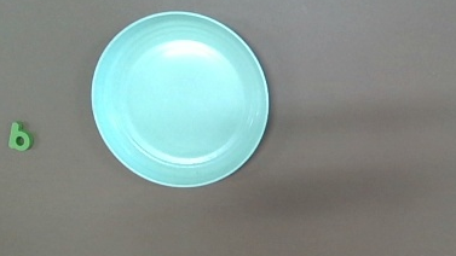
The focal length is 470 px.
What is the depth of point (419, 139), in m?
0.54
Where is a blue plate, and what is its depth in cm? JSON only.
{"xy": [179, 86], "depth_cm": 54.0}
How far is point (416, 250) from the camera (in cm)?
56.8
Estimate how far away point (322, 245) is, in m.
0.57
